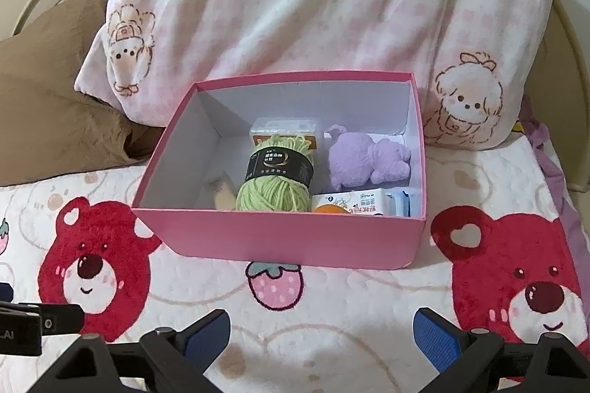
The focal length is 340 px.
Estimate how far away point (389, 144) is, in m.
0.392
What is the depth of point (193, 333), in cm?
10.2
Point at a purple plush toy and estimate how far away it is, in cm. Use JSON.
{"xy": [366, 161], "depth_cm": 38.3}
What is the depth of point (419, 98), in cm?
38.3
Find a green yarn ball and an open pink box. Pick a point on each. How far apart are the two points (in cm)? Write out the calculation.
Green yarn ball: pixel (276, 183), depth ~ 33.5 cm
Open pink box: pixel (280, 237), depth ~ 31.2 cm
Offset across the image ~ 5.5 cm
Depth offset = 33.5 - 31.2 = 2.3 cm
Distance = sqrt(offset across the image**2 + depth offset**2) = sqrt(5.5**2 + 2.3**2) = 6.0 cm
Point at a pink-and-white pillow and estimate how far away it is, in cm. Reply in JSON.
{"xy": [325, 17], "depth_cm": 34.4}
